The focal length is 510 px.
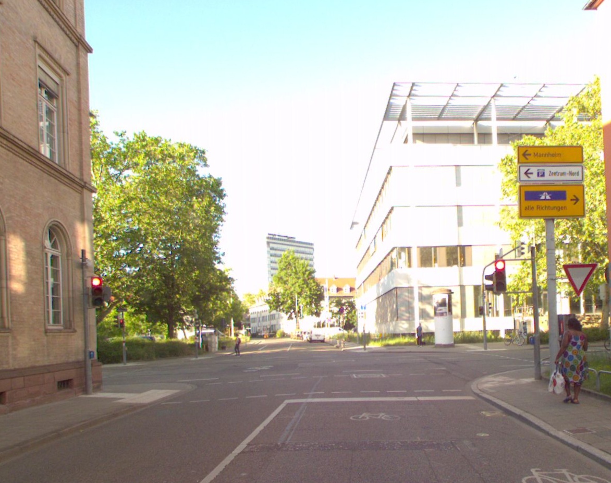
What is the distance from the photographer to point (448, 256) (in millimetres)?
52203

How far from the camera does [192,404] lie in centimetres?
1198

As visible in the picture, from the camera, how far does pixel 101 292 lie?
14.8 meters

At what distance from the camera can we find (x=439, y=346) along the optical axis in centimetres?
3458

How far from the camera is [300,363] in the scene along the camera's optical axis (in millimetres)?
23830

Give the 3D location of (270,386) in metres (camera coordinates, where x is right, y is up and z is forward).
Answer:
(-0.95, -4.14, 14.42)

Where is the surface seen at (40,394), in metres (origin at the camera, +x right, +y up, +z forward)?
(-6.17, -3.62, 12.39)

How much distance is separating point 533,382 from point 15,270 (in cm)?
1239

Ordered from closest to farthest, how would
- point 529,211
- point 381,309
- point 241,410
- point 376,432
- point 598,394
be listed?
point 376,432, point 598,394, point 241,410, point 529,211, point 381,309

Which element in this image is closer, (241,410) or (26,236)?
(241,410)

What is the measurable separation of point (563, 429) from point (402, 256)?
1788 inches

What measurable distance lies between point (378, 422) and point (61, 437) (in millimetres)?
5451

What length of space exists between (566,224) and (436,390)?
24.8 m

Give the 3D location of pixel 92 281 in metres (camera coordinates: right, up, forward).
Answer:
(-5.75, -1.18, 14.82)

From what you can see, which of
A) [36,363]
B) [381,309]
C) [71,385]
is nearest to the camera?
[36,363]

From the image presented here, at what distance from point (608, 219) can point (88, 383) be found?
16888mm

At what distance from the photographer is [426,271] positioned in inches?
1829

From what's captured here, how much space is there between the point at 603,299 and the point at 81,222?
1752 centimetres

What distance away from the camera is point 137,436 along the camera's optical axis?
27.3ft

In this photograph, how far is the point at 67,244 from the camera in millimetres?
14785

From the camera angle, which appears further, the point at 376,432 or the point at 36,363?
the point at 36,363

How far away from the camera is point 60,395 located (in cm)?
1319

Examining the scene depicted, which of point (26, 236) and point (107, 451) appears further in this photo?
point (26, 236)
